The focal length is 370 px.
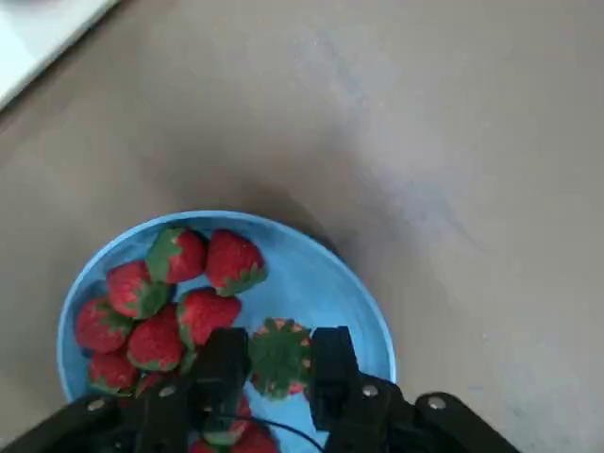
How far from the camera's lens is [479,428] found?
0.085 meters

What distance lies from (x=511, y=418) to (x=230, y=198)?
0.753 feet

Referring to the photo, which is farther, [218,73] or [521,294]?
[521,294]

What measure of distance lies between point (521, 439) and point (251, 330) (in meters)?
0.194

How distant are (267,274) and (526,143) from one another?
0.160m

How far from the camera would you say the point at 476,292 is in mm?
217

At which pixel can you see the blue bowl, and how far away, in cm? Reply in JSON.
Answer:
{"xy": [376, 320], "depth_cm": 19.8}

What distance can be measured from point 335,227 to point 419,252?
5.1cm

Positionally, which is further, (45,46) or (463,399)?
(463,399)

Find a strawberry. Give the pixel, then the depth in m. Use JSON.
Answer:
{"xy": [280, 354], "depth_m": 0.142}

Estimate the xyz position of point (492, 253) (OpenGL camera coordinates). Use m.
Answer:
(0.108, -0.013, -0.210)

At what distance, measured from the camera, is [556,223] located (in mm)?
204

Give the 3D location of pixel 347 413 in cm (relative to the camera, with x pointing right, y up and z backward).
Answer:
(1.1, -4.6, -9.1)

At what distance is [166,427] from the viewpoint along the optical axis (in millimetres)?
87

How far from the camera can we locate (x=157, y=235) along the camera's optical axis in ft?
0.662

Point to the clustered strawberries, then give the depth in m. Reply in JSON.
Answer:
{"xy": [156, 341], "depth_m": 0.203}

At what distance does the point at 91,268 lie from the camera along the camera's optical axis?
0.648 ft

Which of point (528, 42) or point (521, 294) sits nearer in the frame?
point (528, 42)

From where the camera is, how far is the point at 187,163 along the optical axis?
20.8cm

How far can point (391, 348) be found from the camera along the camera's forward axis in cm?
19.7
